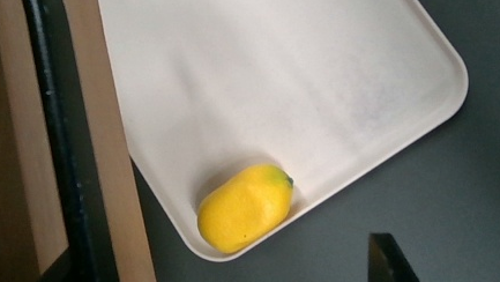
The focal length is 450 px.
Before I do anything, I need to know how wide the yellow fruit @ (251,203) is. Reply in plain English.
The physical width of the yellow fruit @ (251,203) comes out to 48mm.
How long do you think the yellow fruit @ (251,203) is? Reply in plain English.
At its longest, the yellow fruit @ (251,203) measures roughly 83mm.
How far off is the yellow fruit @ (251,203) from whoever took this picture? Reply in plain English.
Relative to the camera, the yellow fruit @ (251,203) sits at a depth of 336mm.
